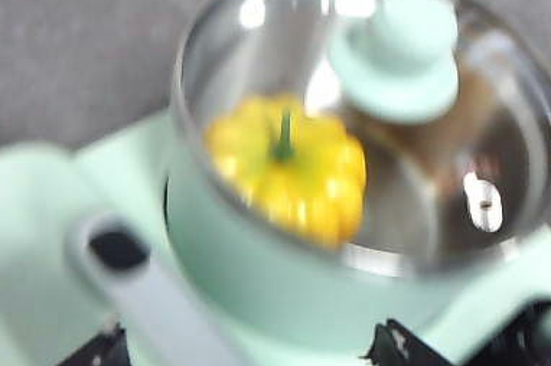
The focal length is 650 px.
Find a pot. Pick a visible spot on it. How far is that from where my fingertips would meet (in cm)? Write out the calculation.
Where the fingertips would meet: at (258, 344), depth ≈ 12.3 cm
Pot: at (247, 49), depth ≈ 29.8 cm
Forward = object depth − fingertip depth = 29.8 − 12.3 = 17.5 cm
Right of the fingertips ≈ -0.4 cm
Down from the fingertips ≈ -9.2 cm
Straight-line distance = √(forward² + right² + down²) = √(17.5² + (-0.4)² + (-9.2)²) = 19.8 cm
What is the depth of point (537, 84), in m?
0.277
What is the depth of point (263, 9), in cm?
29.6
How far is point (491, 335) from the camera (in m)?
0.310
